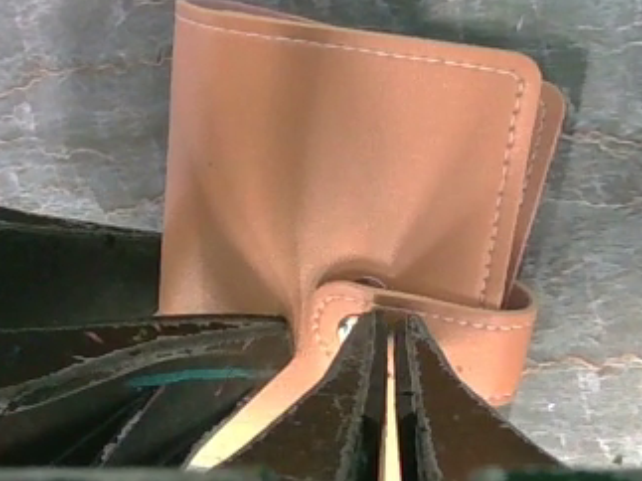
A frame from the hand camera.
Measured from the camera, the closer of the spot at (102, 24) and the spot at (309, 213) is the spot at (309, 213).
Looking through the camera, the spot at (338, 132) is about fourteen centimetres away.
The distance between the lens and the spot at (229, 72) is fifteen centimetres.
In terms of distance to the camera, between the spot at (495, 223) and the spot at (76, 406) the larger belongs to the spot at (495, 223).
